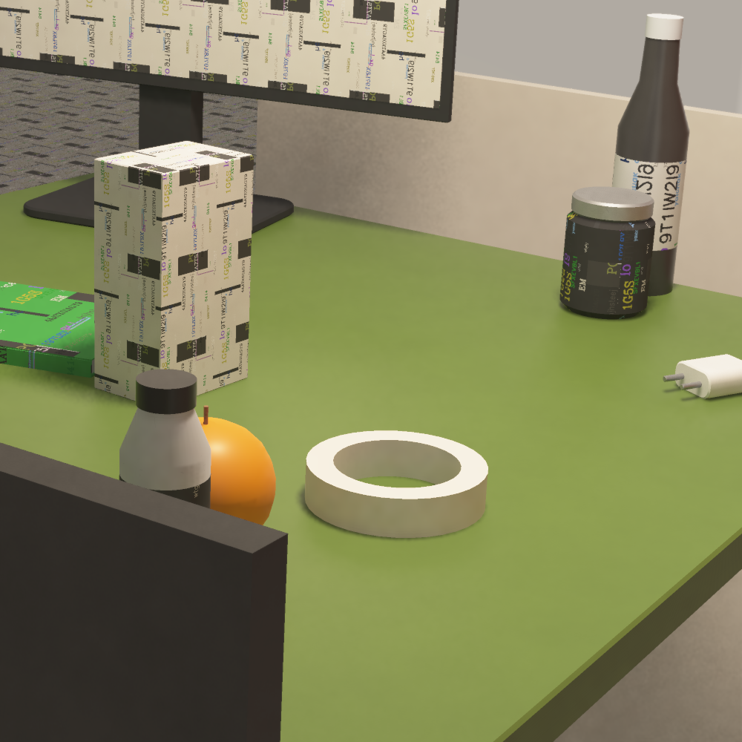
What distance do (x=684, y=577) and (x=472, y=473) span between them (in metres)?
0.140

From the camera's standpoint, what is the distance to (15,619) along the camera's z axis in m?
0.638

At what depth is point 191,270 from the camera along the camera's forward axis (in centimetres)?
117.4

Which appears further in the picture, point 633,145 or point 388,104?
point 388,104

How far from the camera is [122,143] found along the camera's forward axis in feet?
18.830

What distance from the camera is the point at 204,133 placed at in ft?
19.569

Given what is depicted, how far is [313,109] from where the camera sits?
2.040 metres

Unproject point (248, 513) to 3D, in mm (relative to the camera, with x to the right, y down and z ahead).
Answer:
(-65, 76, 944)

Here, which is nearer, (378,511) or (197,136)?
(378,511)

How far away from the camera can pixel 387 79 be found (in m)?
1.560

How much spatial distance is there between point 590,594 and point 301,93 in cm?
76.9

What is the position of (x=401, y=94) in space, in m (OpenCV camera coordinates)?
(0.026, -0.244, 1.559)

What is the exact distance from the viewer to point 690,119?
1.794 metres

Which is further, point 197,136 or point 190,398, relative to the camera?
point 197,136

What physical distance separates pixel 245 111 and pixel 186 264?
17.325ft

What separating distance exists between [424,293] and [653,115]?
9.38 inches

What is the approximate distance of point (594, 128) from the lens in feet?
6.084
